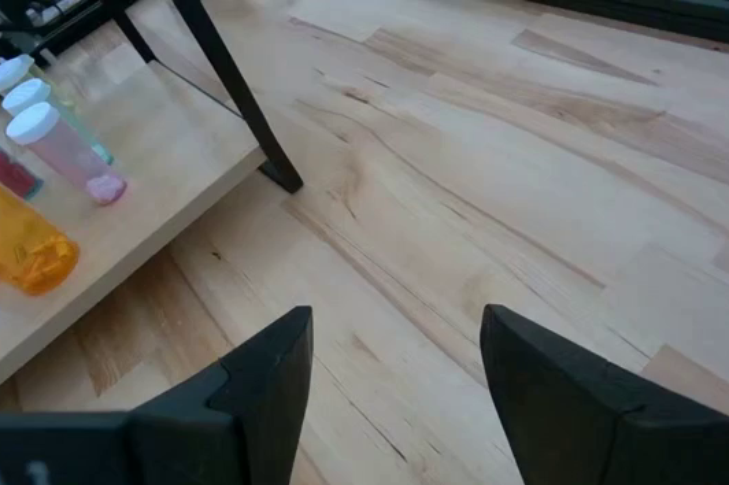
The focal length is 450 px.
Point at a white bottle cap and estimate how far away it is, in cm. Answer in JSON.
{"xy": [30, 125], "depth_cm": 23.5}
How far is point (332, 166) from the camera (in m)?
0.30
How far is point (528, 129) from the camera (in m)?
0.27
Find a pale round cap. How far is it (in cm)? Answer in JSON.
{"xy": [30, 93], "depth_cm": 25.8}
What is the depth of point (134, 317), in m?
0.28
